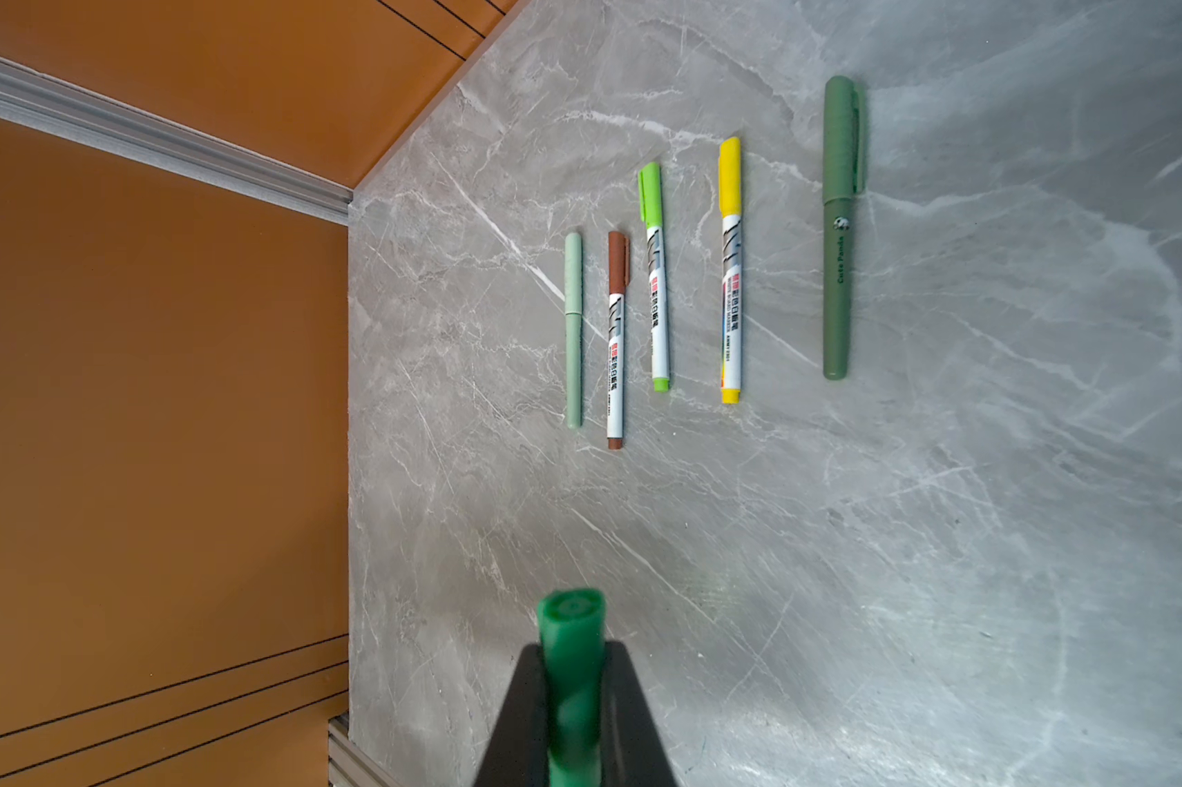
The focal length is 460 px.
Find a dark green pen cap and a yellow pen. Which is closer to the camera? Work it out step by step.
Dark green pen cap: pixel (842, 122), depth ≈ 22.7 cm
Yellow pen: pixel (731, 191), depth ≈ 26.8 cm
Comparison: 22.7 < 26.8
Answer: dark green pen cap
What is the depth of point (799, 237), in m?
0.249
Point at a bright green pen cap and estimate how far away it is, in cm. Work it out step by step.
Position in the image: (649, 177)
Opposite edges: (649, 164), (652, 226)
Size in pixels = √((652 − 649)² + (226 − 164)²) = 62 px
True size ≈ 3.9 cm
Depth = focal length × true size / size in pixels = 460 × 3.9 / 62 = 28.9 cm
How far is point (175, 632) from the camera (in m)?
0.559
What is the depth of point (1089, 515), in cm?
17.1
